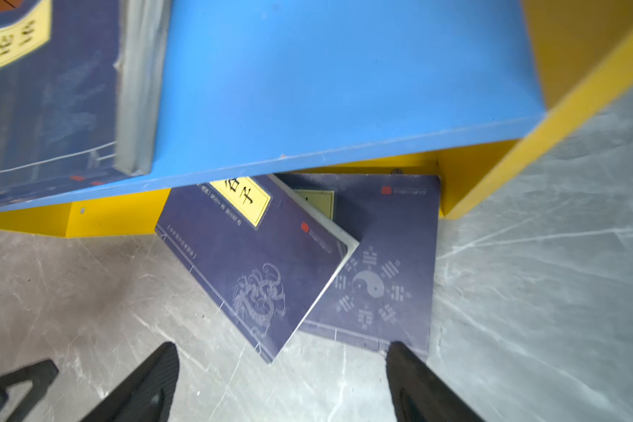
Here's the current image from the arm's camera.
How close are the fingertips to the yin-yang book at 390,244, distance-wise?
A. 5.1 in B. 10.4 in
A
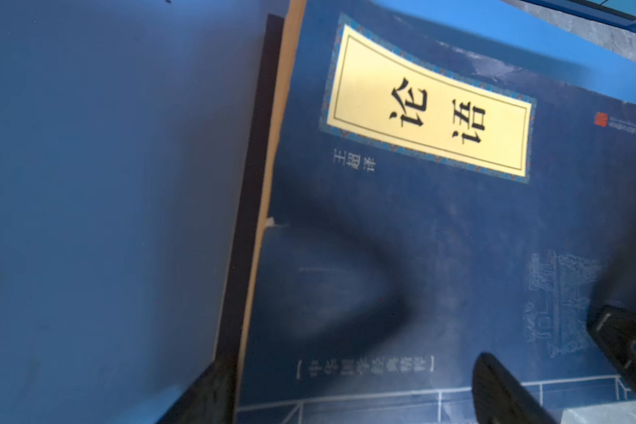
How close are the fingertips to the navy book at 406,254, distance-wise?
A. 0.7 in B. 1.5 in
B
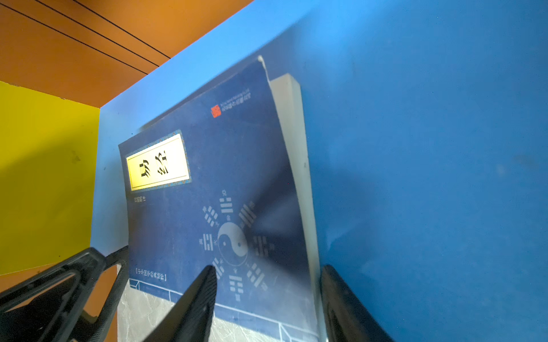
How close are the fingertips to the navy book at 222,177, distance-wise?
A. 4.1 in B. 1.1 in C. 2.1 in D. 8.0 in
C
